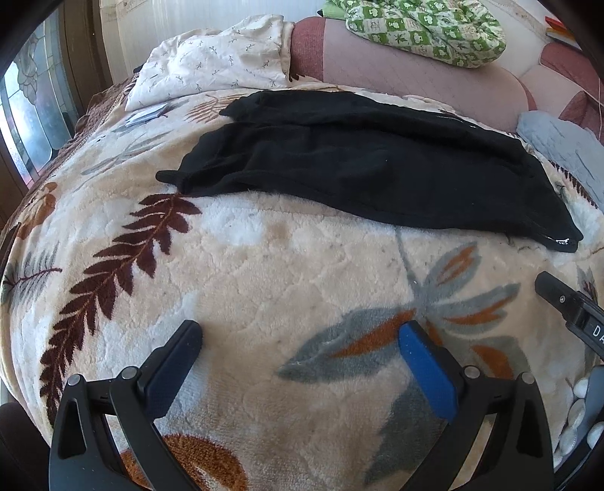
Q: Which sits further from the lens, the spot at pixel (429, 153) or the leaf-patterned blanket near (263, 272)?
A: The spot at pixel (429, 153)
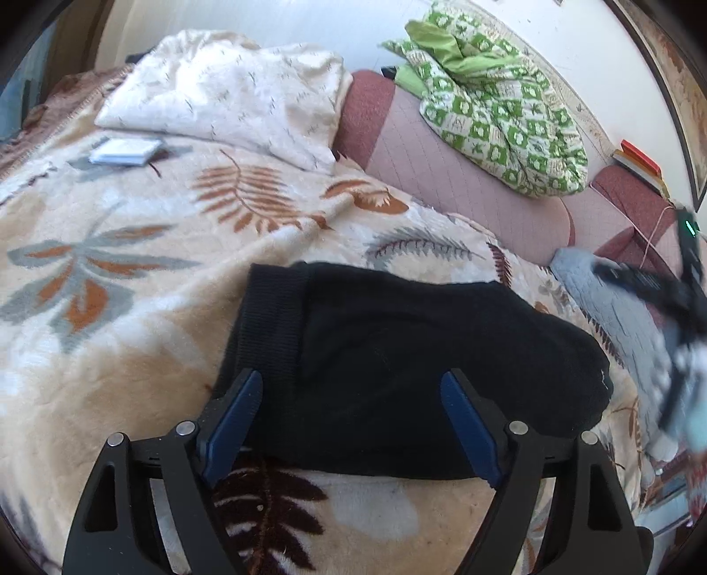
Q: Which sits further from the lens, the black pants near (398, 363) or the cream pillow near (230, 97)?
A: The cream pillow
